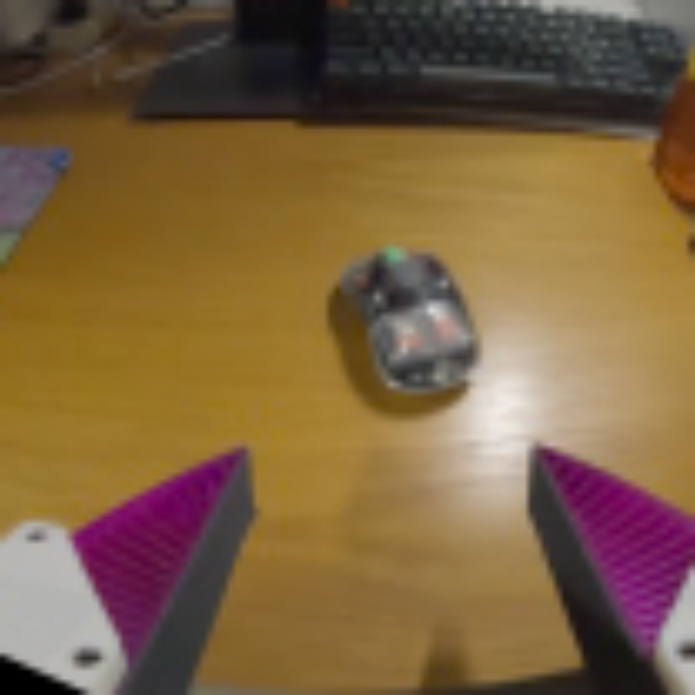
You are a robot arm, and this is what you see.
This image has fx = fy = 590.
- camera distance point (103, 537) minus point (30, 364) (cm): -20
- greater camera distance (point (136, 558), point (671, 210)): point (671, 210)
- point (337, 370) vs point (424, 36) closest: point (337, 370)
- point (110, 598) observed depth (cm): 9
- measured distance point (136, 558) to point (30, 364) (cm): 25
